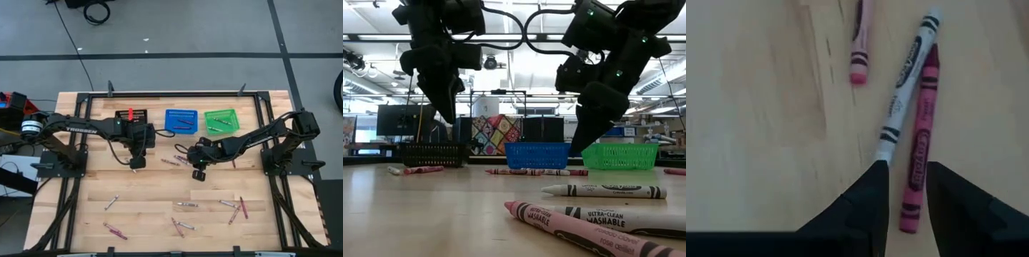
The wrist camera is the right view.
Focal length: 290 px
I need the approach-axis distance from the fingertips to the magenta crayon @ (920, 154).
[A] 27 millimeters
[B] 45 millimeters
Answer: A
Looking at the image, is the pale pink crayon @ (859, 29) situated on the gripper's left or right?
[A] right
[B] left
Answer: B
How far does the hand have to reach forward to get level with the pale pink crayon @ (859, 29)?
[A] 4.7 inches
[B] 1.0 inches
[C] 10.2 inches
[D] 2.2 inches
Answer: D
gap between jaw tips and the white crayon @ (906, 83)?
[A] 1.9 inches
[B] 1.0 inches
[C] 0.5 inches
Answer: A
